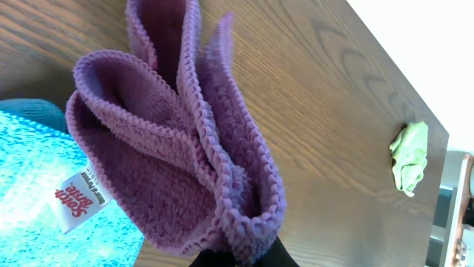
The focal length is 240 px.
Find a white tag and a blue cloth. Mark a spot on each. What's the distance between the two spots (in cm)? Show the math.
White tag: at (81, 197), depth ≈ 17.0 cm
Blue cloth: at (41, 156), depth ≈ 15.4 cm
Difference across the image ≈ 3.5 cm
Depth difference = 17.0 - 15.4 = 1.6 cm
Total distance = √(difference across the image² + depth difference²) = √(3.5² + 1.6²) = 3.8 cm
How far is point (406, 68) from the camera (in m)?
0.647
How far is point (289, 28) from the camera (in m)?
0.392
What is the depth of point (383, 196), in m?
0.634
